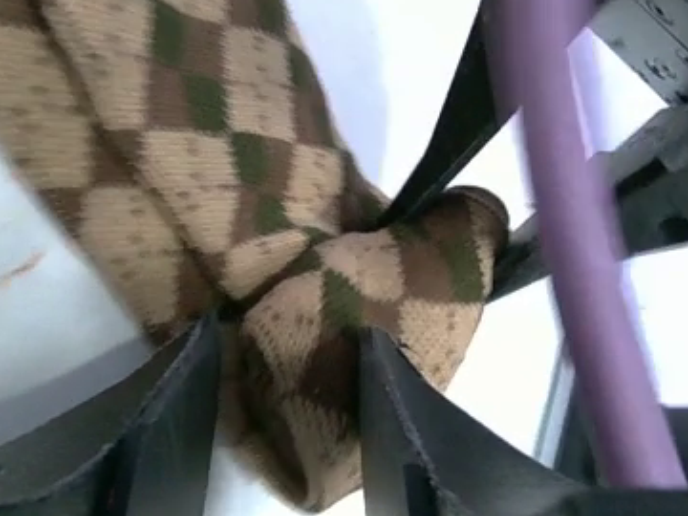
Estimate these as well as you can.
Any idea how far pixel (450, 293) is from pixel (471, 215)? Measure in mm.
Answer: about 24 mm
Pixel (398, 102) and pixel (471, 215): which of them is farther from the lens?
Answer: pixel (398, 102)
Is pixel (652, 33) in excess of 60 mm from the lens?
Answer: yes
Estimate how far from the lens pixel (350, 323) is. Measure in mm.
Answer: about 152 mm
